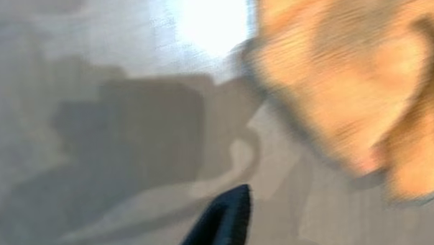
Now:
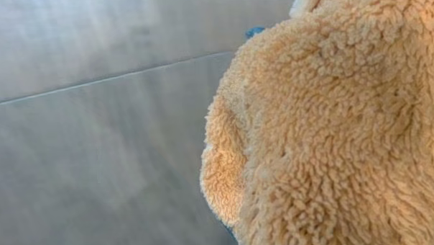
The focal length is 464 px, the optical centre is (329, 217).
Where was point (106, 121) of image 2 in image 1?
out of view
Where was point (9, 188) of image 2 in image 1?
out of view
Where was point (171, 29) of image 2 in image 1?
out of view
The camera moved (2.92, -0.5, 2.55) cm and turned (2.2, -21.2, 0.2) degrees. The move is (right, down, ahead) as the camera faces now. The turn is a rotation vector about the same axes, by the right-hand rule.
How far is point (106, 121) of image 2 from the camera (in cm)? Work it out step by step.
Same point in image 1: out of view, so can't triangulate
Estimated depth ≈ 23.3 cm
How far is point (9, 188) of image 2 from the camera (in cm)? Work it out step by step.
Same point in image 1: out of view, so can't triangulate
Estimated depth ≈ 24.4 cm
